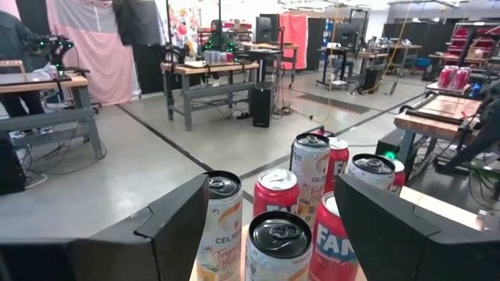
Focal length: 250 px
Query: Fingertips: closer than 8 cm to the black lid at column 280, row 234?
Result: No.
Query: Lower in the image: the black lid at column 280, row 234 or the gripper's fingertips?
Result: The black lid at column 280, row 234.
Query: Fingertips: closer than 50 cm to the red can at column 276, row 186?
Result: Yes.
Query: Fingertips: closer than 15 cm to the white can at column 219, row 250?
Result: No.
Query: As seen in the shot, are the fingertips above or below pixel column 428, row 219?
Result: Above.
